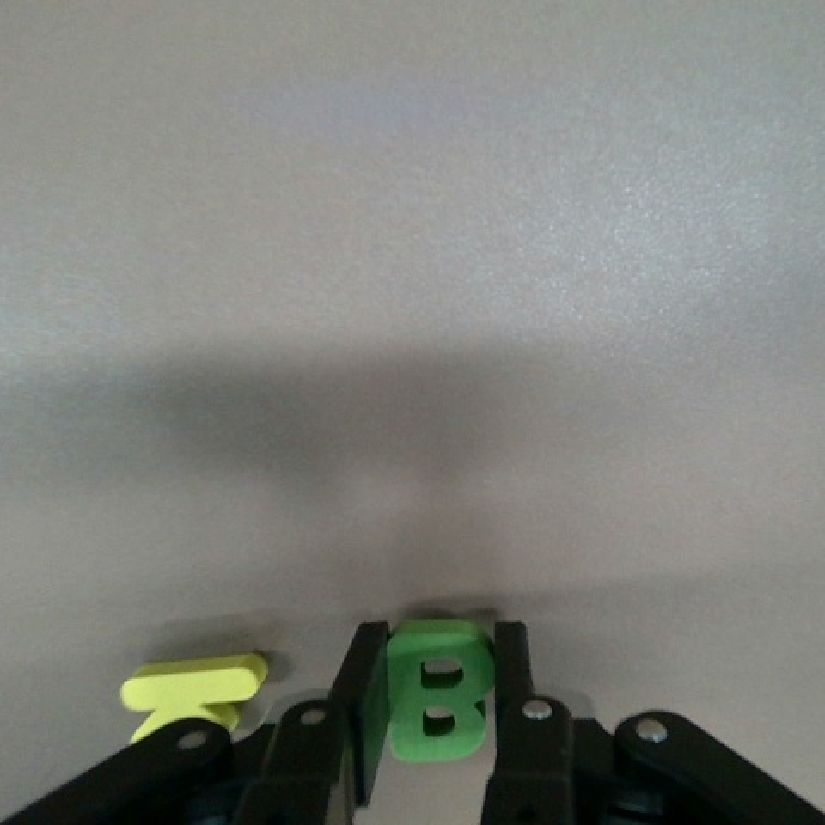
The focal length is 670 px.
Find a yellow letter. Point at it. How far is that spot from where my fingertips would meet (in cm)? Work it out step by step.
Where the fingertips would meet: at (441, 657), depth ≈ 16.4 cm
Yellow letter: at (191, 686), depth ≈ 16.2 cm
Ahead = object depth - fingertip depth = 16.2 - 16.4 = -0.2 cm
Right of the fingertips ≈ -6.1 cm
Down from the fingertips ≈ 0.7 cm
Straight-line distance = √(ahead² + right² + down²) = √((-0.2)² + (-6.1)² + 0.7²) = 6.1 cm
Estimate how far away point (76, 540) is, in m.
0.163
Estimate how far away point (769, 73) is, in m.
0.149
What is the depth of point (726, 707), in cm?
17.2
